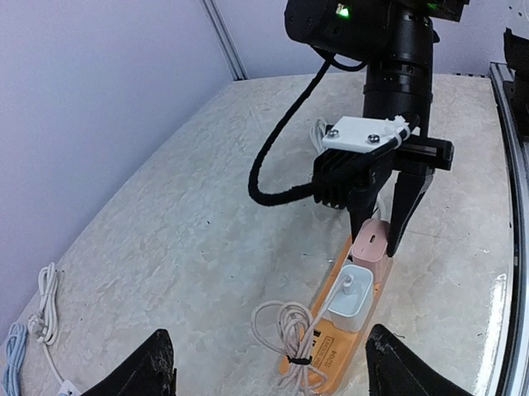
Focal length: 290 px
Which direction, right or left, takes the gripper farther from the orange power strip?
left

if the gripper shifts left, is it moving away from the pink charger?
Yes.

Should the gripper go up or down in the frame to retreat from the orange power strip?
up

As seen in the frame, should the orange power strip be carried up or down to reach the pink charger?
up

